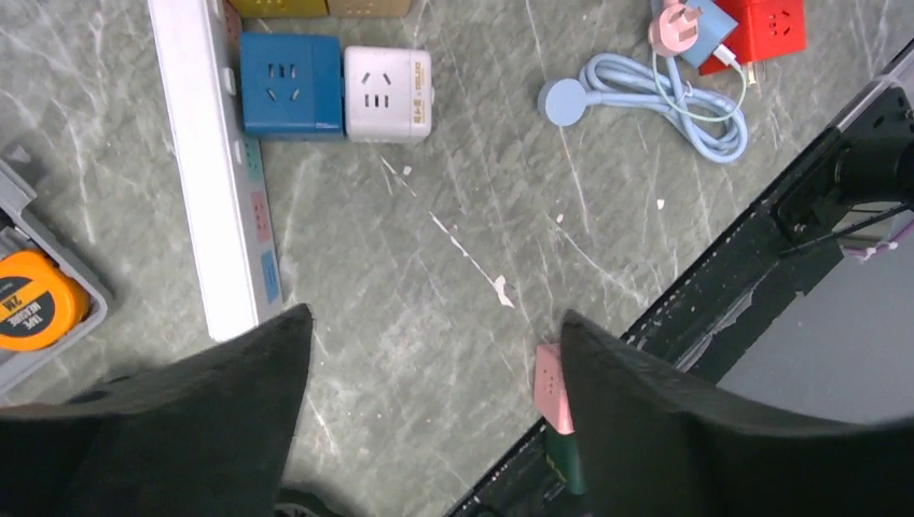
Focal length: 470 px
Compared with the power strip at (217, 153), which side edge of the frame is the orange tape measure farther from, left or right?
right
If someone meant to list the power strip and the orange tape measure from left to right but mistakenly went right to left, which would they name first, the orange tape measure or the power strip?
the power strip
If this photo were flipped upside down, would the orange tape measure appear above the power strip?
yes
